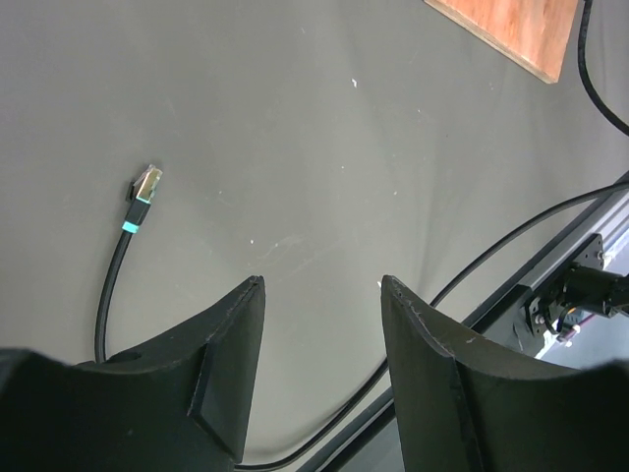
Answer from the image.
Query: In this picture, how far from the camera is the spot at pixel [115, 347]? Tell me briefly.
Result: About 25.9 cm from the camera.
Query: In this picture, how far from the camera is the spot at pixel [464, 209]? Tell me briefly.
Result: About 41.8 cm from the camera.
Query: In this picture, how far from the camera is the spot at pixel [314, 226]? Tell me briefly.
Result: About 32.3 cm from the camera.
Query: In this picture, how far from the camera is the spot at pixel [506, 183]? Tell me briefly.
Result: About 45.1 cm from the camera.
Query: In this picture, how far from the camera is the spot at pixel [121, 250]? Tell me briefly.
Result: About 23.9 cm from the camera.
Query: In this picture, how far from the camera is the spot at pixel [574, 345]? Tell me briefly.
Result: About 63.2 cm from the camera.
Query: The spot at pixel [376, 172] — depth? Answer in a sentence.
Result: The depth is 34.5 cm.
